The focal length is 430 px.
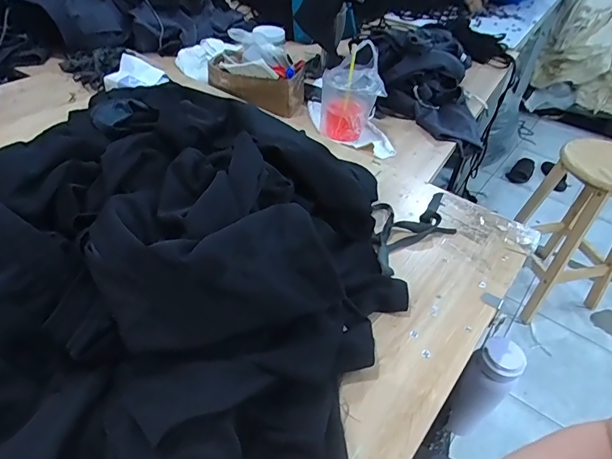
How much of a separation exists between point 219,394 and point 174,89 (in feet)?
1.518

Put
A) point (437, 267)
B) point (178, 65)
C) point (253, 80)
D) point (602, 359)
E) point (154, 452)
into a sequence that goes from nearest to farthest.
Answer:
point (154, 452)
point (437, 267)
point (253, 80)
point (178, 65)
point (602, 359)

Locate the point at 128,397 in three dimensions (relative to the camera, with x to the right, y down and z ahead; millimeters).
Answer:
(-162, 153, 390)

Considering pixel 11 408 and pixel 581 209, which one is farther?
pixel 581 209

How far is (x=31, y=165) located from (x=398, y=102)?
860mm

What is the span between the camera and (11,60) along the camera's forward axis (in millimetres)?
1158

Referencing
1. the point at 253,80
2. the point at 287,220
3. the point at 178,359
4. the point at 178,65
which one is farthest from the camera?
the point at 178,65

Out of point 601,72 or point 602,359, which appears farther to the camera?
point 601,72

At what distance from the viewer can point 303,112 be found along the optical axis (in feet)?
3.514

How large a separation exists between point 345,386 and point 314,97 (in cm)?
81.3

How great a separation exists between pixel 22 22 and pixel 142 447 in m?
1.213

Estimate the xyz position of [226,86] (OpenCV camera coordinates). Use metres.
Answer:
(-0.193, -0.350, 1.047)

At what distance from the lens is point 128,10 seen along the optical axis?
1.240 m

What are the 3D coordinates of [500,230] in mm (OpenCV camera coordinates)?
(335, 2, 738)

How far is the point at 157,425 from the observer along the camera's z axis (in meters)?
0.365

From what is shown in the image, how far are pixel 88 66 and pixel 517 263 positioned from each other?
105.2 cm

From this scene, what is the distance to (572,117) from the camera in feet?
7.904

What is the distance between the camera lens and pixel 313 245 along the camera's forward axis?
1.618 feet

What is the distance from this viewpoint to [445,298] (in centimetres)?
62.6

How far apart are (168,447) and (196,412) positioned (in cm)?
3.4

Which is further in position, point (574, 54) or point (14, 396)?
point (574, 54)

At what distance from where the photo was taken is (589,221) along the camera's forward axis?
1.338 meters

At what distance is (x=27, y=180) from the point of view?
0.460 metres
